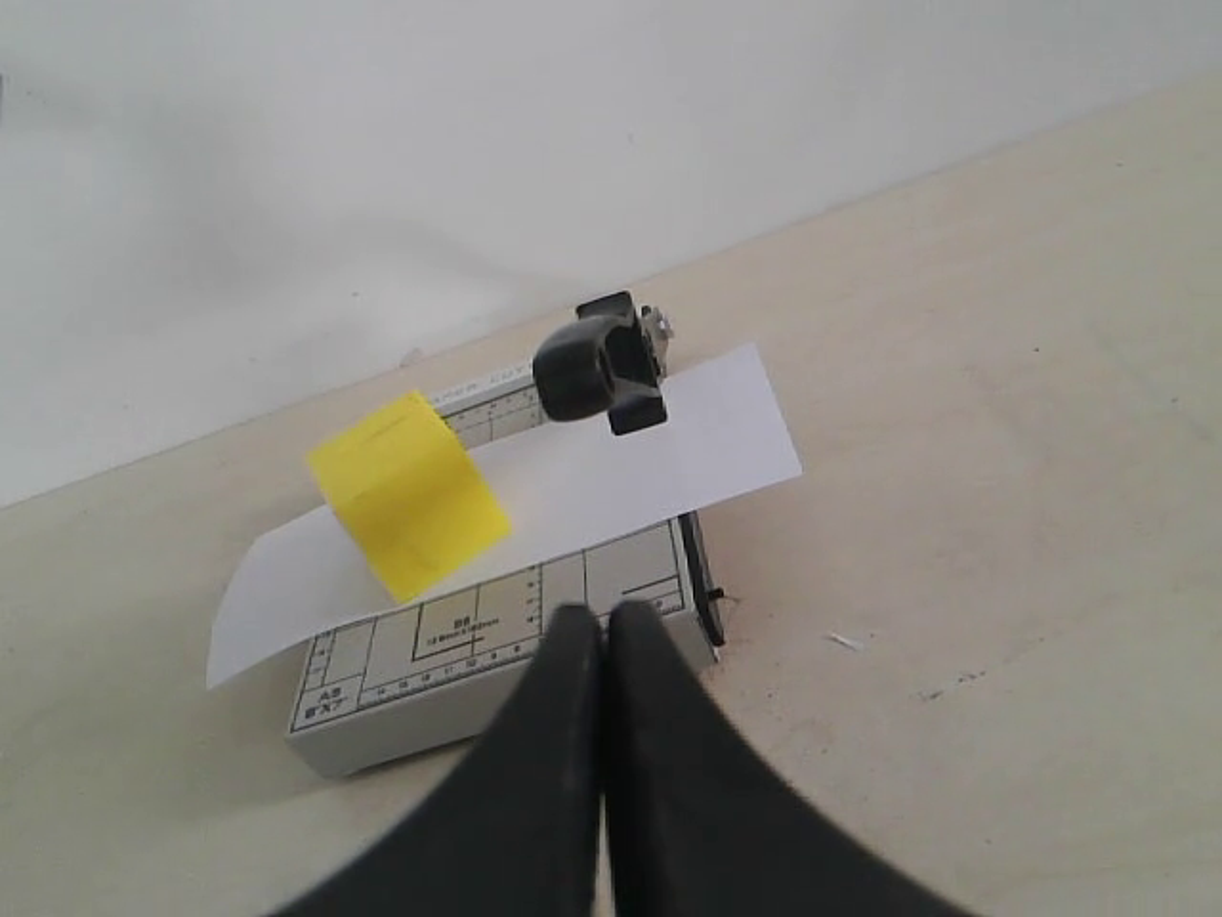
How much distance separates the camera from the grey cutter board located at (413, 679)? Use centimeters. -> 38
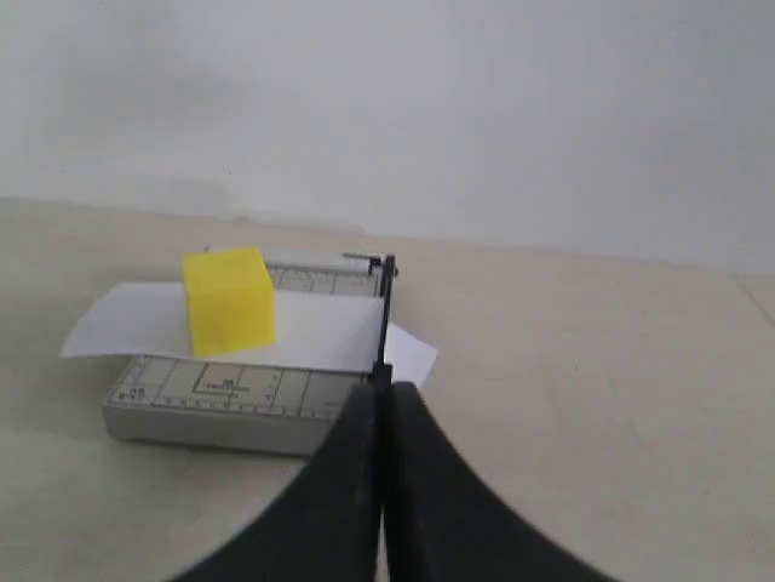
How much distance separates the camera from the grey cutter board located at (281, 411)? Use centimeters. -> 41
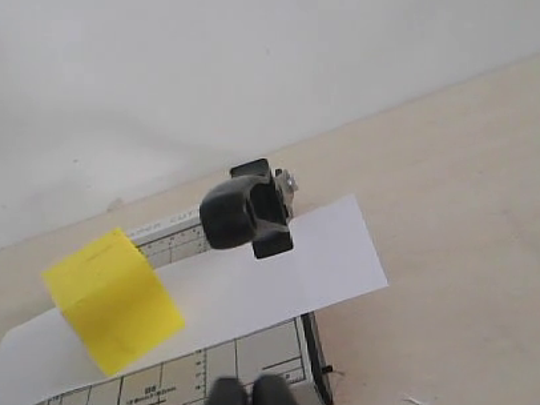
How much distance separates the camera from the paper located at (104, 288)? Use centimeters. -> 40
